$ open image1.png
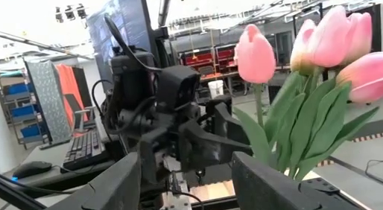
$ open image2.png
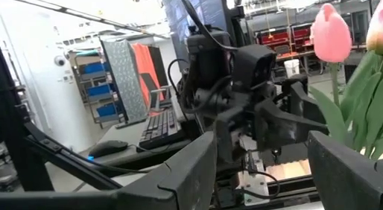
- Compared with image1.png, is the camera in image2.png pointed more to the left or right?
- Left
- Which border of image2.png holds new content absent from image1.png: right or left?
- Left
